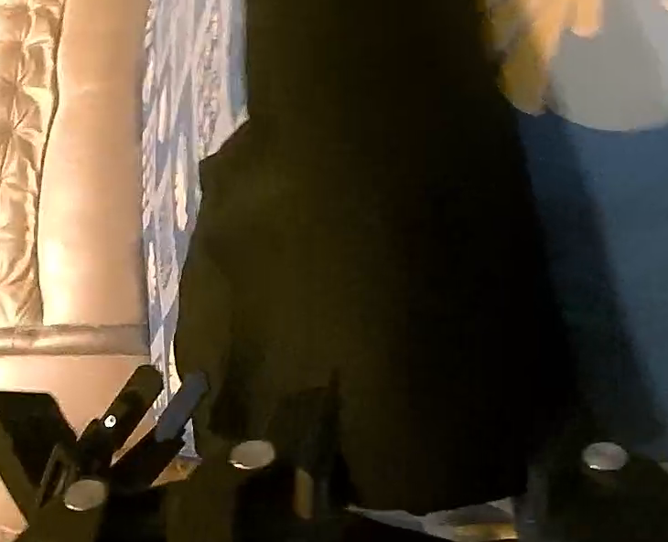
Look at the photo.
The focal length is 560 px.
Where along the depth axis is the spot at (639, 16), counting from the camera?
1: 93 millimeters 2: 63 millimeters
1
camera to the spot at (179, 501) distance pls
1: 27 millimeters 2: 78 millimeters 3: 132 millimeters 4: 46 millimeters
2
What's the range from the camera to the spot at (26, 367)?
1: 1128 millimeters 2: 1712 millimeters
1
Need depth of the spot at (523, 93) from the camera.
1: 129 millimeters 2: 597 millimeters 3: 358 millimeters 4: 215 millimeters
1
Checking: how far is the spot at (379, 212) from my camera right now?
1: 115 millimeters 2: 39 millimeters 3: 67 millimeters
1
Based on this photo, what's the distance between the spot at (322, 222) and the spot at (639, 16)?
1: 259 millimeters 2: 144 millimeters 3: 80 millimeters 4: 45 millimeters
3
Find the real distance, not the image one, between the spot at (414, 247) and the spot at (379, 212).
10 millimeters
